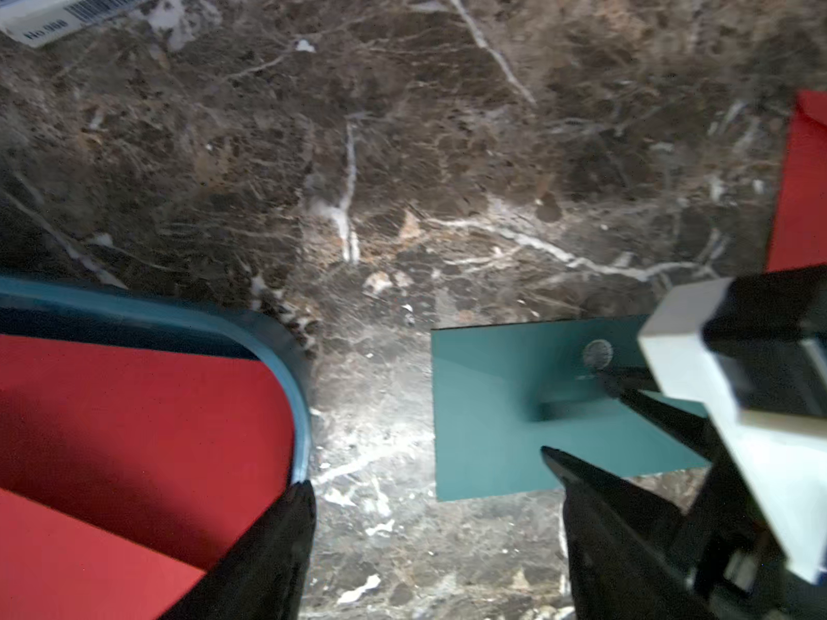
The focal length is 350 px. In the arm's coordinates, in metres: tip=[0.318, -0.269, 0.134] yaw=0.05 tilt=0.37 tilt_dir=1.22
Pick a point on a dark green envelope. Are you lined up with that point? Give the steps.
Dark green envelope: pixel (519, 399)
Where the gripper would land: (400, 360)
Error right in the image ≈ 0.078 m
Error up in the image ≈ -0.028 m
Image right, in the arm's axes = (cos(yaw), sin(yaw)) = (cos(0.05), sin(0.05)) = (0.999, 0.050)
Image up, in the arm's axes = (-sin(yaw), cos(yaw)) = (-0.050, 0.999)
Move = error right × image right + error up × image up = 0.078 × (0.999, 0.050) + (-0.028) × (-0.050, 0.999) = (0.079, -0.024) m
Target = tip + move = (0.318, -0.269) + (0.079, -0.024) = (0.397, -0.293) m
Distance to move = √(0.079² + (-0.024)²) = 0.083 m
Lined up (within 0.02 m)? 0.083 ≥ 0.02, so no
